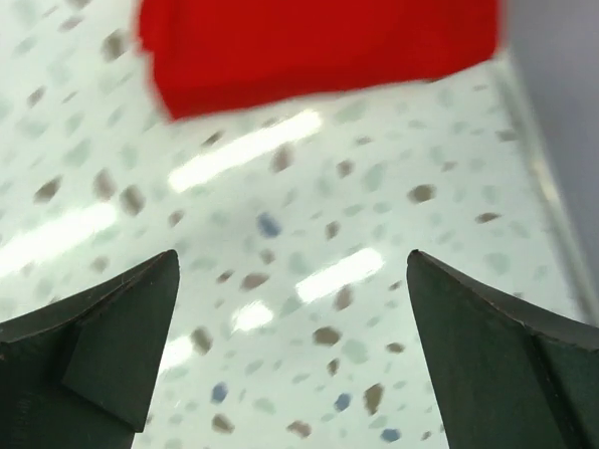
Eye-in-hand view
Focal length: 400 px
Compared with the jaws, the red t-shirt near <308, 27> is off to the right.
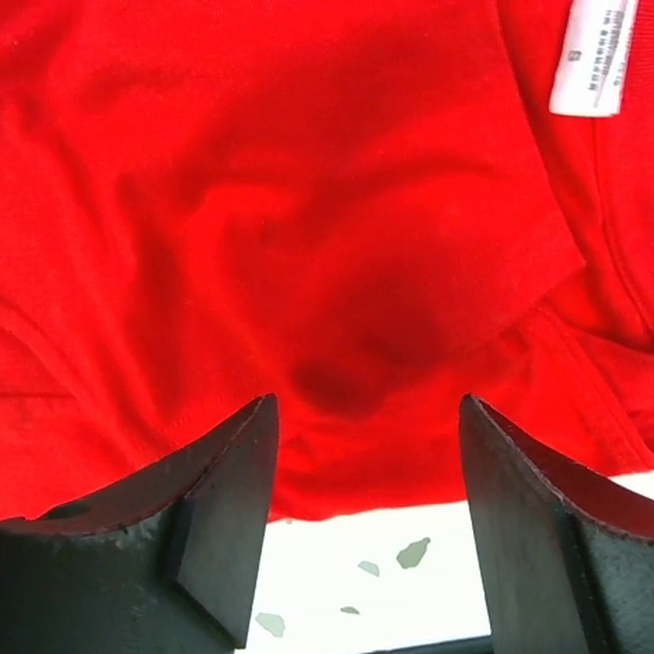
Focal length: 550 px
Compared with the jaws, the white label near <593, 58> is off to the right.
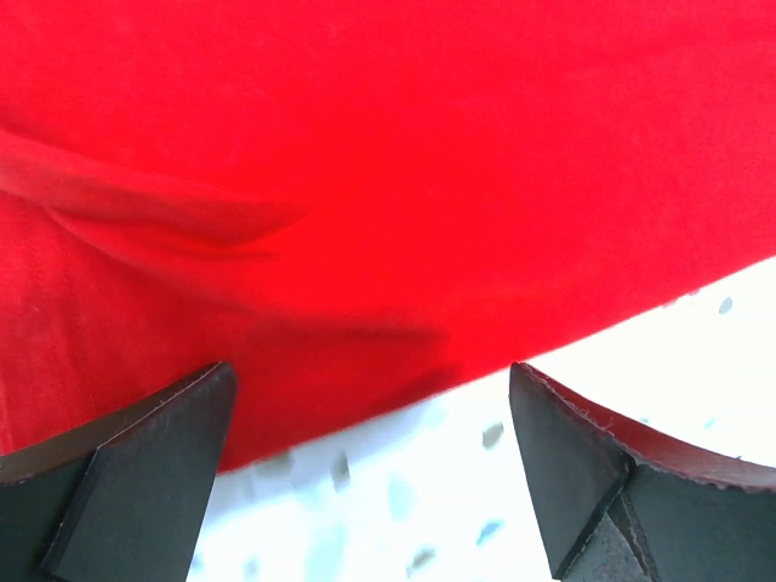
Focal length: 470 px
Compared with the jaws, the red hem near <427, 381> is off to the right.
